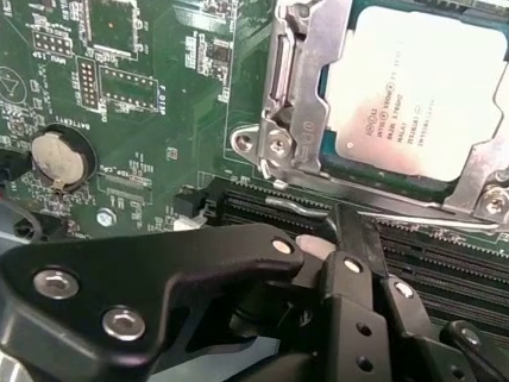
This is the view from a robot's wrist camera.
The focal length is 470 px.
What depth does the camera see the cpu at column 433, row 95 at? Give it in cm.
12.9 centimeters
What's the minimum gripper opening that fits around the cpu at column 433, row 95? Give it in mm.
47 millimeters
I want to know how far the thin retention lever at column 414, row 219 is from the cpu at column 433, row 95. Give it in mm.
45 millimeters
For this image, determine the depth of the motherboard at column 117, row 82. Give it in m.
0.154 meters
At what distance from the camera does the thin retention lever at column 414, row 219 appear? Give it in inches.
6.3 inches
